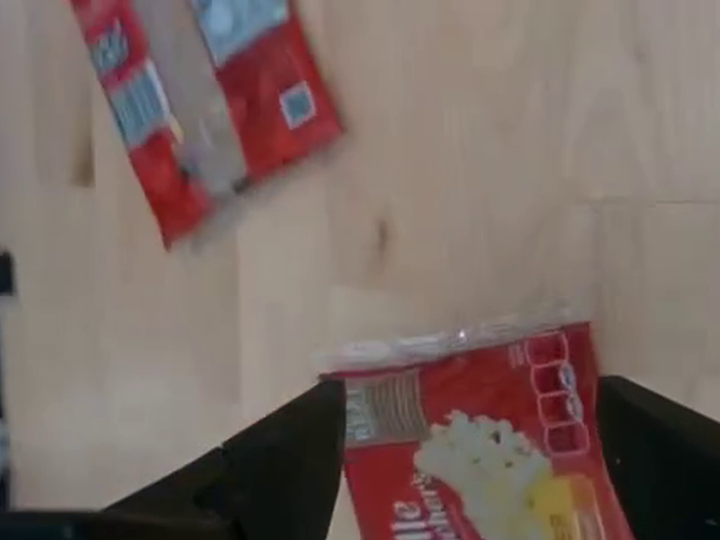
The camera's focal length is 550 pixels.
Input: Trimming one side off the image so that the barcode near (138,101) is cut out, which side goes, the left or right?
Output: Left
Input: When listing objects in order starting from the image's right edge, does the barcode come before or after the gripper?
Output: After
Input: Rotate the picture 90 degrees anticlockwise: which edge, top or bottom, is the popcorn bag near (202,61) now closer to?
Output: Bottom
Input: Is the popcorn bag near (202,61) closer to the image's right edge than to its left edge?
Output: No
